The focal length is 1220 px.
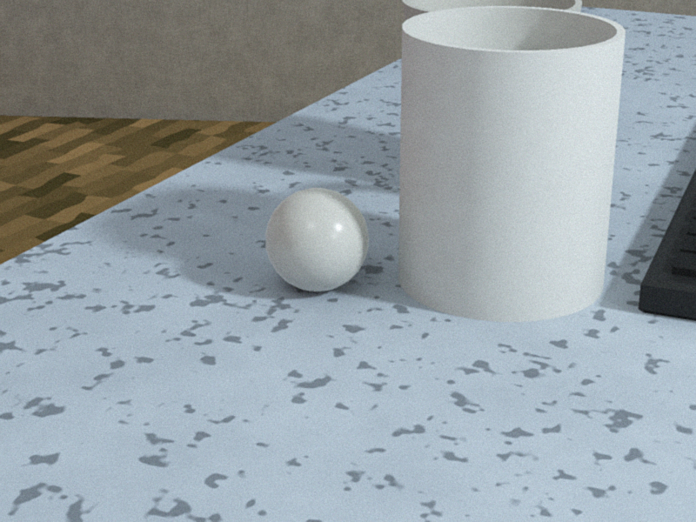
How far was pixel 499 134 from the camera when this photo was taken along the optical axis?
422mm

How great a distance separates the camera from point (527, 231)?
43.5 centimetres

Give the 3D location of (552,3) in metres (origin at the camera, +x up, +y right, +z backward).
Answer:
(0.124, 0.098, -0.588)

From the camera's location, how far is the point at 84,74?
354.6 cm

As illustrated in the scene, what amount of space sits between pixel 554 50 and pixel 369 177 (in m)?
0.201

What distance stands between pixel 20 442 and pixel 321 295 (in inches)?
5.53

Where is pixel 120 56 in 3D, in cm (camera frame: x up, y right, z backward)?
(58.7, -65.5, -351.6)

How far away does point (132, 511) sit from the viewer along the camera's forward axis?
0.338 m

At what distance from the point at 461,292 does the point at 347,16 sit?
9.979ft

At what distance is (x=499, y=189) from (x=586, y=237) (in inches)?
1.63

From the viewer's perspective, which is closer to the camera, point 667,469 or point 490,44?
point 667,469

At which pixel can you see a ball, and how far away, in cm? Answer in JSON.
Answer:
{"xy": [317, 239], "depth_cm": 45.1}

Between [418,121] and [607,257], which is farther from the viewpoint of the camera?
[607,257]

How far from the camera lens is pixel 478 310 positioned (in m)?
0.449

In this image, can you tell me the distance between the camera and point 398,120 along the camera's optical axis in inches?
27.33

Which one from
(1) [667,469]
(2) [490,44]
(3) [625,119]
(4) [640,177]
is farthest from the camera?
(3) [625,119]

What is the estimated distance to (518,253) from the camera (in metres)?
0.438

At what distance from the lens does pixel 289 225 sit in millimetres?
454
